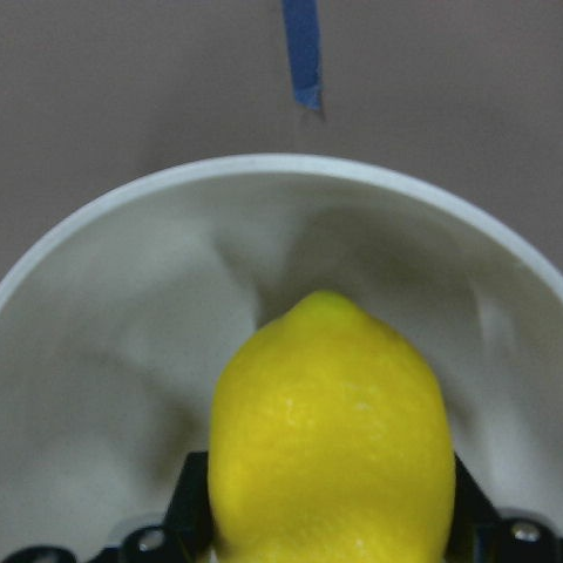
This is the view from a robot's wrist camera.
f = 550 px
How far do the arm's fingertips sit from the lemon? A rough figure will do. Say it as you would aloud. Five centimetres.
